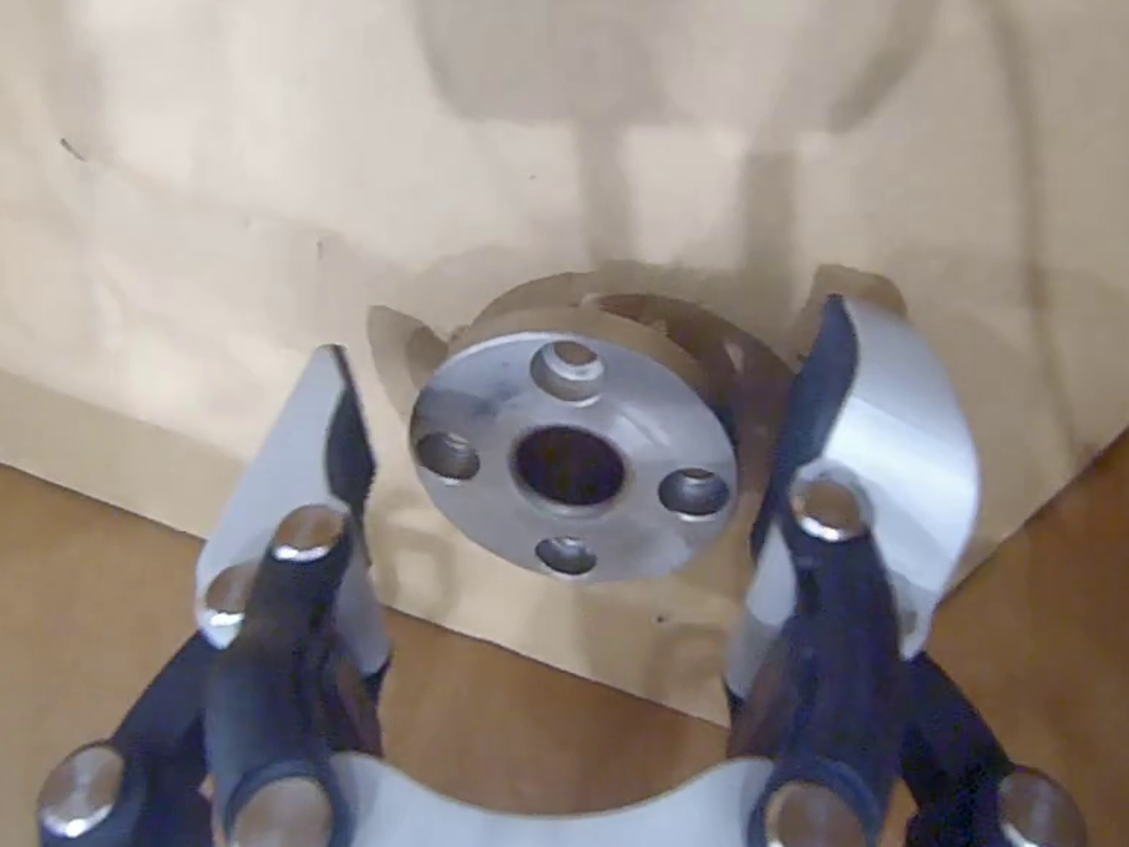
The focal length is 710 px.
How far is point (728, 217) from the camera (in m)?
0.107
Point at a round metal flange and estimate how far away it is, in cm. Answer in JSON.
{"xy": [570, 440], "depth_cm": 11.2}
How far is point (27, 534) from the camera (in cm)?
18.3
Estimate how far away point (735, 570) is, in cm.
15.2
